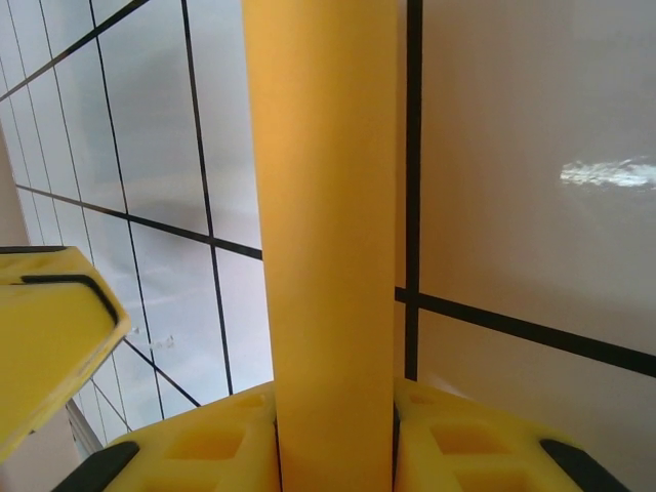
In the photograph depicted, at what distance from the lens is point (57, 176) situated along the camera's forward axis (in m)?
0.35

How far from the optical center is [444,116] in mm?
85

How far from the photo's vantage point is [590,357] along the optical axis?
75 mm

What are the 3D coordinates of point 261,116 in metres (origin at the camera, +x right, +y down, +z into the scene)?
(-0.008, -0.017, 0.051)

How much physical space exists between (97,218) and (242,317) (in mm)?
182

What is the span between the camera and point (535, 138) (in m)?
0.07

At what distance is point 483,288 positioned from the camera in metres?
0.09

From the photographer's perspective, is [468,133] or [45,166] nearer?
[468,133]

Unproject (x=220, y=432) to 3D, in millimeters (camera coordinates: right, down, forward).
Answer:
(-19, 32, 70)

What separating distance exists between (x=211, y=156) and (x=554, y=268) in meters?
0.12

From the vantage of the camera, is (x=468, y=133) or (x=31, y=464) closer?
(x=468, y=133)

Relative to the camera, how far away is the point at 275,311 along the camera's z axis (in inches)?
2.25

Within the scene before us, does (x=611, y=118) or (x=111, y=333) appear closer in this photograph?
(x=611, y=118)

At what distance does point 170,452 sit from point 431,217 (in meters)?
0.07

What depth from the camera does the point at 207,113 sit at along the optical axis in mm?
151

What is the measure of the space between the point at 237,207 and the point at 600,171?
0.378 feet

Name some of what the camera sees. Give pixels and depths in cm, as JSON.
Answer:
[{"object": "paper", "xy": [328, 205], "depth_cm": 5.1}]

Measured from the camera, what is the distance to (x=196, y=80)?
152 mm
